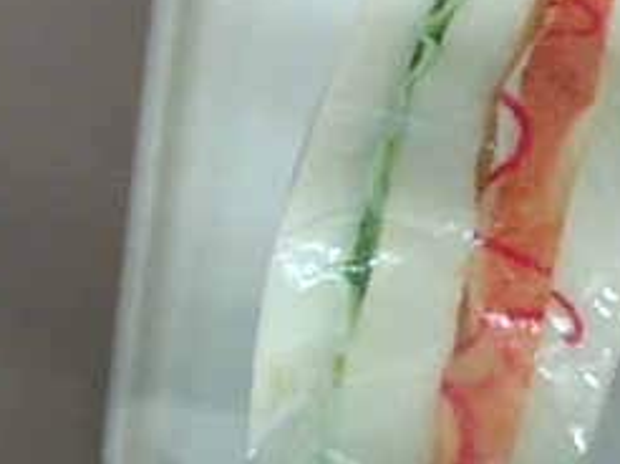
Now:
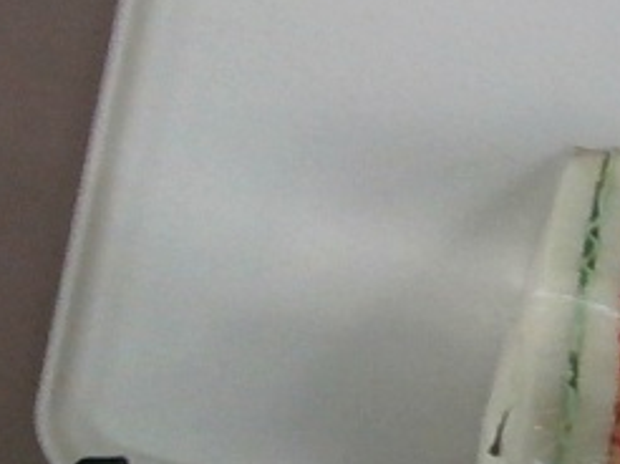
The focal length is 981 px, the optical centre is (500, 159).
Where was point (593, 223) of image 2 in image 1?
moved
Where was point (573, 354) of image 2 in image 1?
moved
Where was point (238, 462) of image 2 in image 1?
out of view
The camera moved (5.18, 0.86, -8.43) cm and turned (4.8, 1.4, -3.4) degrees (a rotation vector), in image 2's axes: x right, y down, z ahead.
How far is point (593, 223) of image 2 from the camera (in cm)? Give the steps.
Match in image 1: it moved, so can't triangulate
Estimated depth ~ 29.9 cm
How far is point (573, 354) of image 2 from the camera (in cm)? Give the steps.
Match in image 1: it moved, so can't triangulate
Estimated depth ~ 27.7 cm
